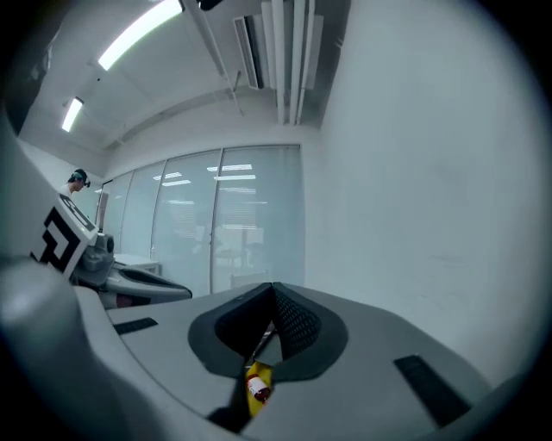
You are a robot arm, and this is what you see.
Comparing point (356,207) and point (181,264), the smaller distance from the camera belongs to point (356,207).
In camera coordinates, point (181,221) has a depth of 5.0 feet.
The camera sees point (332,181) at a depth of 4.0 feet.
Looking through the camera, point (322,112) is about 4.6 feet away.
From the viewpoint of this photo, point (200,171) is 5.3 feet away.
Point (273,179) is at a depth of 5.0 feet.
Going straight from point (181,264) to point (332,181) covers 6.9 feet.
